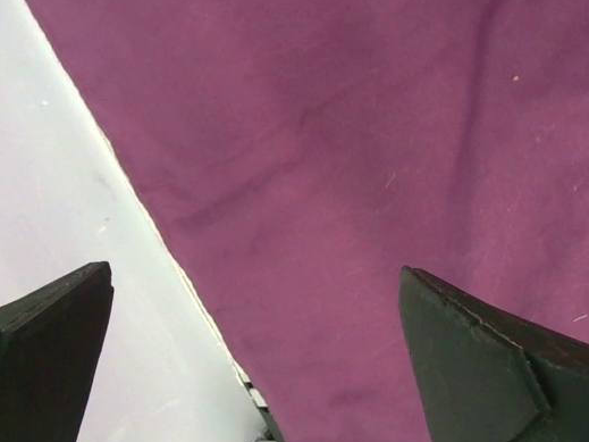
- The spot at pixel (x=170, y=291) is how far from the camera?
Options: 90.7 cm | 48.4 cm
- 48.4 cm
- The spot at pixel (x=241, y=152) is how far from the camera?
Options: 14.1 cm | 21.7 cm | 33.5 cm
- 33.5 cm
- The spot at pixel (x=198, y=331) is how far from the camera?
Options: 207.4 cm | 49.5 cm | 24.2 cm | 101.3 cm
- 49.5 cm
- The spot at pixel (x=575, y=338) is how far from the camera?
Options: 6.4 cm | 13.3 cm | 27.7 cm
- 27.7 cm
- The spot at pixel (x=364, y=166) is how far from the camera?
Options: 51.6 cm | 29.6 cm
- 29.6 cm
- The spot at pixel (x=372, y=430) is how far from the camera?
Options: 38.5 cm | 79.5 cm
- 38.5 cm
